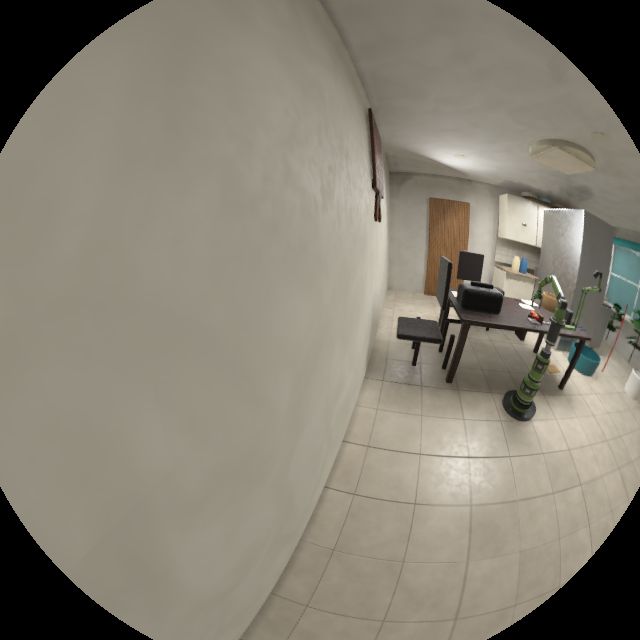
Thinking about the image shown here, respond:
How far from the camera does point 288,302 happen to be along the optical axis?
46.3cm

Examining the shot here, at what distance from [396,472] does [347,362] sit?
2.865 ft

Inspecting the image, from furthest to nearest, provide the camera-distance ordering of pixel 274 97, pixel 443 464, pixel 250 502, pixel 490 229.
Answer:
pixel 490 229 → pixel 443 464 → pixel 250 502 → pixel 274 97

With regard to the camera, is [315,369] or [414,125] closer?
[315,369]

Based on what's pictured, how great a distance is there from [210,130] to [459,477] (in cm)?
190.6

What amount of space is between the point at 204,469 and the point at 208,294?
10.43 inches

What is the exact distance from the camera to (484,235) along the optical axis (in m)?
3.488

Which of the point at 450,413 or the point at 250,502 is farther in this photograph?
the point at 450,413

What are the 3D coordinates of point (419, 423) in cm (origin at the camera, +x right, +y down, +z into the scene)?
(81.5, 84.8, 151.5)

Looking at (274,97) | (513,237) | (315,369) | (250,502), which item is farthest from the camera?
(513,237)

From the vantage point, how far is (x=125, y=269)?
141 millimetres

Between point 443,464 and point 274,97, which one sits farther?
point 443,464

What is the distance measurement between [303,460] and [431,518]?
1.001 meters

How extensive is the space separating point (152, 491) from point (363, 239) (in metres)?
1.386

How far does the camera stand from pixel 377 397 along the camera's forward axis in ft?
6.069

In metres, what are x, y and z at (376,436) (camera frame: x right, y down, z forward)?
(0.431, 0.889, 1.459)

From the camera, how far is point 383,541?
718mm

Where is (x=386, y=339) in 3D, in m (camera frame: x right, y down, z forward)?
(0.885, 0.260, 2.794)

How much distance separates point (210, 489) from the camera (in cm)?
25.1

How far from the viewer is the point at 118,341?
141 mm

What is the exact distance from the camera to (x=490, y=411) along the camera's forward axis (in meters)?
1.450

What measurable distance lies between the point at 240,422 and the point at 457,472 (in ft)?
5.158

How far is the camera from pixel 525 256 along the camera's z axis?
306.8 centimetres
